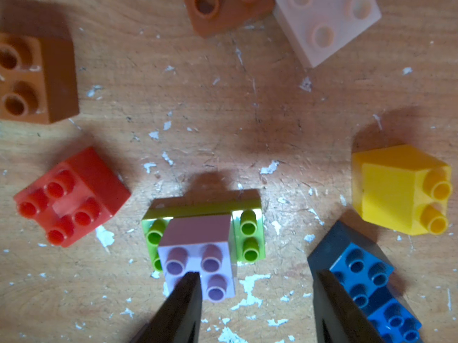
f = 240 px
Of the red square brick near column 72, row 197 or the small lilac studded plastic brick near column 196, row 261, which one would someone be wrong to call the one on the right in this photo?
the red square brick
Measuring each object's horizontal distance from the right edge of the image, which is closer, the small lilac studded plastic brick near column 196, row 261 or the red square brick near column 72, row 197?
the small lilac studded plastic brick
